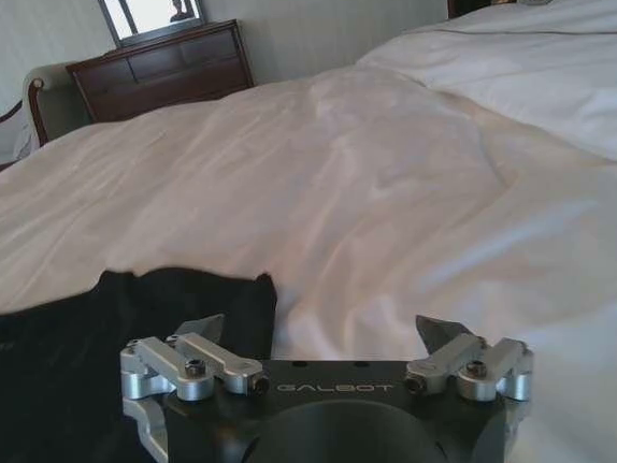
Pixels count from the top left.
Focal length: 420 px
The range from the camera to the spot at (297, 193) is fifty-three centimetres.
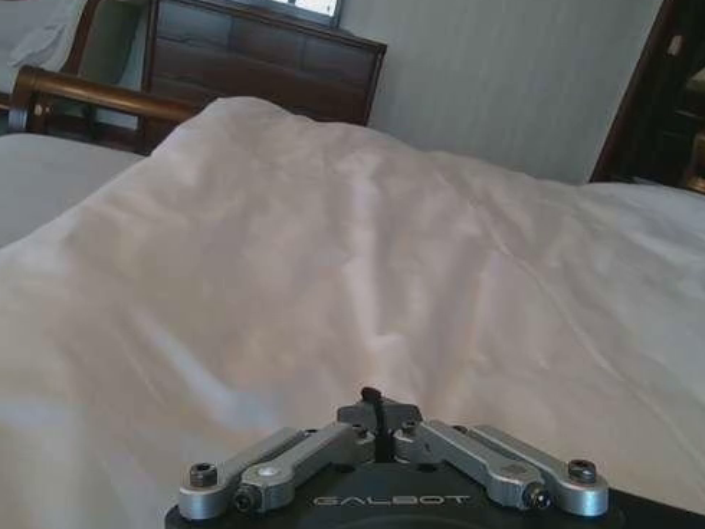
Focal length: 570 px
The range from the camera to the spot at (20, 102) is one hundred forty centimetres.
